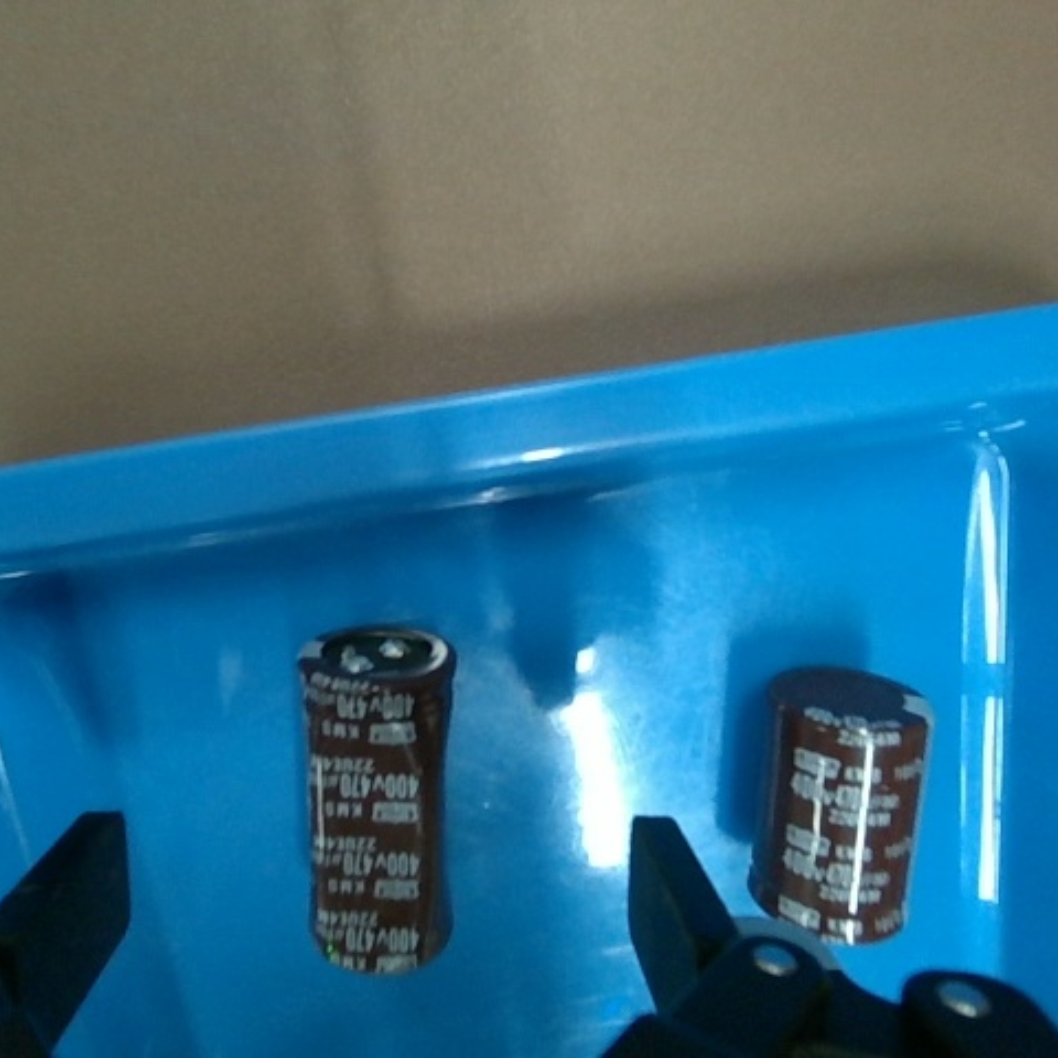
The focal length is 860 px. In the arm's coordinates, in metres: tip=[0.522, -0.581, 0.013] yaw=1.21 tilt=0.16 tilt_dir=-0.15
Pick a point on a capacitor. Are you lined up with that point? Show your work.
Capacitor: at (375, 799)
Going straight down, the gripper lands at: (378, 861)
Offset right in the image ~ 0.000 m
Offset up in the image ~ 0.019 m
Image right, in the arm's axes = (cos(yaw), sin(yaw)) = (cos(1.21), sin(1.21)) = (0.353, 0.936)
Image up, in the arm's axes = (-sin(yaw), cos(yaw)) = (-0.936, 0.353)
Move = offset right * image right + offset up * image up = 0.000 * (0.353, 0.936) + 0.019 * (-0.936, 0.353) = (-0.018, 0.007) m
Target = tip + move = (0.522, -0.581) + (-0.018, 0.007) = (0.504, -0.574) m
Length of the move = sqrt((-0.018)**2 + 0.007**2) = 0.019 m
Lined up (within 0.02 m)? 0.019 < 0.02, so yes
